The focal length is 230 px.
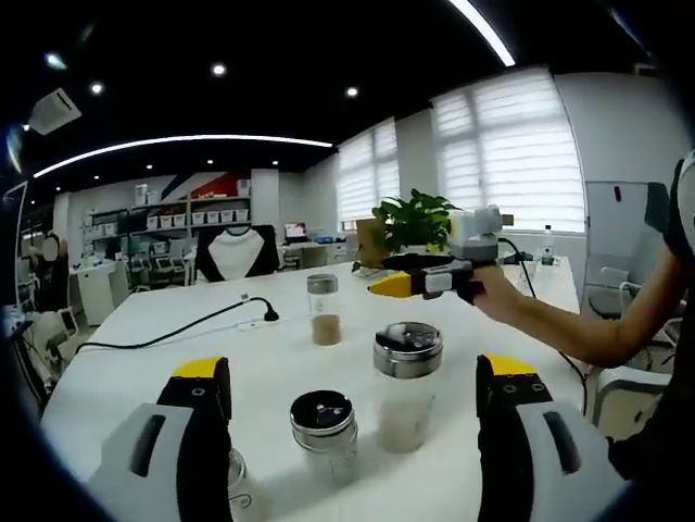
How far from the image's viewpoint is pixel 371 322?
0.494 m

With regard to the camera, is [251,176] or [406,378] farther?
[251,176]

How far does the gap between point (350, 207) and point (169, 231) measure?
150.32 inches

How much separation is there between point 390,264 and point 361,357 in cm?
15.8

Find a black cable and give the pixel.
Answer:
(185, 325)

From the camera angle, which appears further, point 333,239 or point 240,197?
point 240,197

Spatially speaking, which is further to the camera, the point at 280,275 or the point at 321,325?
the point at 280,275

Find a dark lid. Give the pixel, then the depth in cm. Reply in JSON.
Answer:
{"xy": [324, 433], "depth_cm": 10.8}

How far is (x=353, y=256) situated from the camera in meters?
2.222

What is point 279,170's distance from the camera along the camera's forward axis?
5185 mm

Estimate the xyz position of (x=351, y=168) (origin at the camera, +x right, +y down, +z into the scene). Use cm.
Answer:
(-6.5, -164.7, 393.4)

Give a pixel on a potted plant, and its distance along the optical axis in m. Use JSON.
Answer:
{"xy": [412, 223], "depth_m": 0.895}

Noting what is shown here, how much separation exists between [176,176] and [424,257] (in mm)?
5674

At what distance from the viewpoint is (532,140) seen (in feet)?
4.978

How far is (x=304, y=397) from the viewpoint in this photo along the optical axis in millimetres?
139

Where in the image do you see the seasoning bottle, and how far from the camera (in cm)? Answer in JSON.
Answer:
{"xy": [324, 310], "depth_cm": 38.3}

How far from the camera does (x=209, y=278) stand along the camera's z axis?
99.9 centimetres

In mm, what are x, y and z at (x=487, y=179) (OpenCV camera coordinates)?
(1408, -841, 2047)

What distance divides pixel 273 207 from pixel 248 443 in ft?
17.423

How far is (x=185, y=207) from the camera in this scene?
3.829 meters

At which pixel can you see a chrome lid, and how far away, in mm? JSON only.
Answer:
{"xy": [408, 350], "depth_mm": 144}

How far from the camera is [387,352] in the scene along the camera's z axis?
14.8 cm
